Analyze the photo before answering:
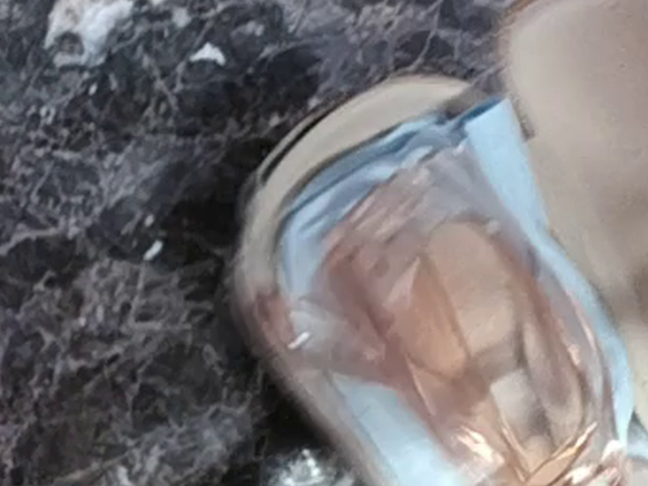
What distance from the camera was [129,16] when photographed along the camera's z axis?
0.341 ft

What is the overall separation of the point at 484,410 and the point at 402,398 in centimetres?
1.4

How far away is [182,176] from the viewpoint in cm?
10.9

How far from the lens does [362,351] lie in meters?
0.10

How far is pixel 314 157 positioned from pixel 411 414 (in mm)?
43

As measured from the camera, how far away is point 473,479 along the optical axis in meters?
0.10

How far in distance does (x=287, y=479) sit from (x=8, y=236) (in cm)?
6.7

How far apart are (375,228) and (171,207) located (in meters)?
0.04

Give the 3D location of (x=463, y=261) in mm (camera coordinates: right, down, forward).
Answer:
(22, 3, 100)

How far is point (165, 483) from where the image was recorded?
10.9cm

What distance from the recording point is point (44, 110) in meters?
0.10

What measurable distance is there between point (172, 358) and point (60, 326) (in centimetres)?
2.0

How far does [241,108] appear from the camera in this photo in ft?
0.37

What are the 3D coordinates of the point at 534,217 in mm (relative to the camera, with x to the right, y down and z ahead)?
(34, -4, 103)

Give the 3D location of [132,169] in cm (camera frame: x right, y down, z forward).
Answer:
(-3.2, -1.2, 10.5)

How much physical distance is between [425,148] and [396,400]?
0.130 ft

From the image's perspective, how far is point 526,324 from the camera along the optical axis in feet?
0.33

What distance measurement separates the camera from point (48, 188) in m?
0.10
